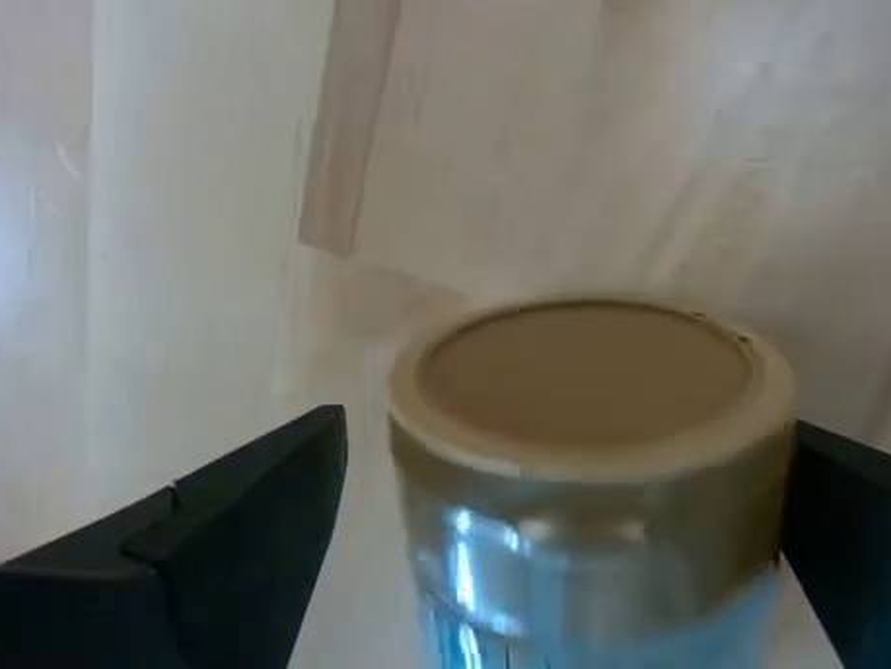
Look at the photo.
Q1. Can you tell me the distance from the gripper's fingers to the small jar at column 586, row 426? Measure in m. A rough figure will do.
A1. 0.03 m

